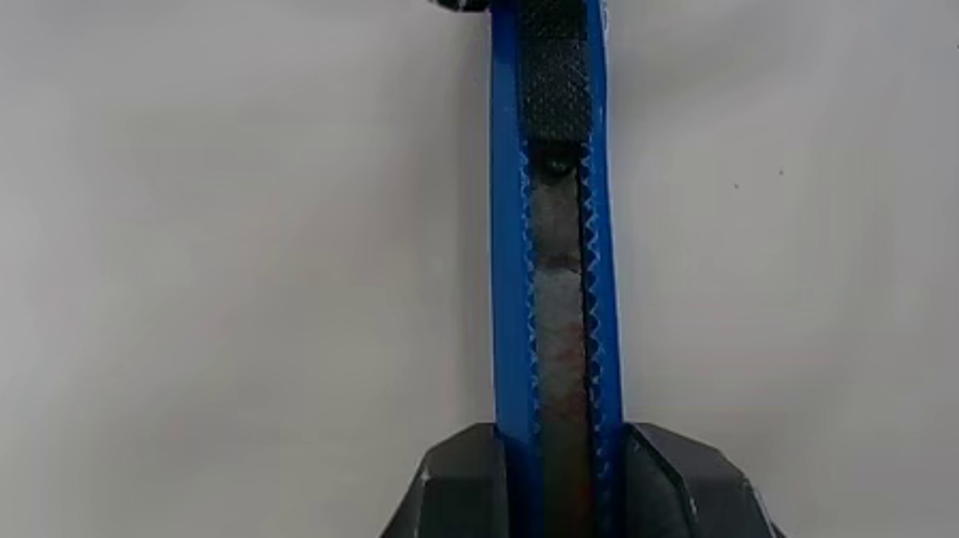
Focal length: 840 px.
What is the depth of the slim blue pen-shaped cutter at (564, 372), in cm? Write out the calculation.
True size ≈ 1.4 cm
Edges: (493, 376), (617, 370)
Size in pixels = √((617 - 493)² + (376 - 370)²) = 124 px
Depth = focal length · true size / size in pixels = 840 · 1.4 / 124 = 9.5 cm
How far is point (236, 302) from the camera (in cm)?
11.7
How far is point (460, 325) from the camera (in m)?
0.113
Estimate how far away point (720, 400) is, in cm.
11.0
